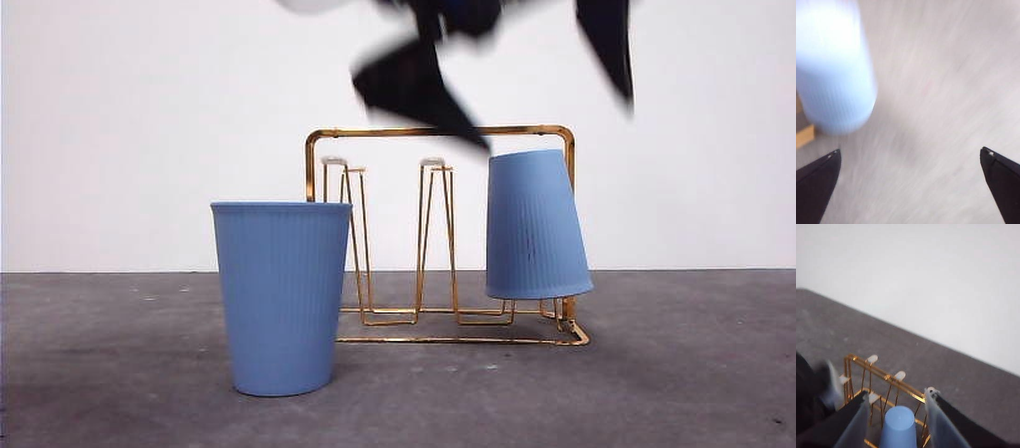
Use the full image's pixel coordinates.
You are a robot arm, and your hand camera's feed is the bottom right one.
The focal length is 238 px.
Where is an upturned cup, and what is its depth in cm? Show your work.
Location: (898, 435)
Edges: (881, 435), (916, 433)
Span in the image = √((916 - 881)² + (435 - 433)²) = 35 px
Actual span ≈ 7.0 cm
Depth = focal length · actual span / span in the image = 238 · 7.0 / 35 = 47.6 cm
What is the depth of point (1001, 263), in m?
0.658
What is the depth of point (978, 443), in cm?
8.0
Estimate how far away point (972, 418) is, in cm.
65.2
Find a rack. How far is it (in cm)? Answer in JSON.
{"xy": [886, 378], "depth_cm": 48.7}
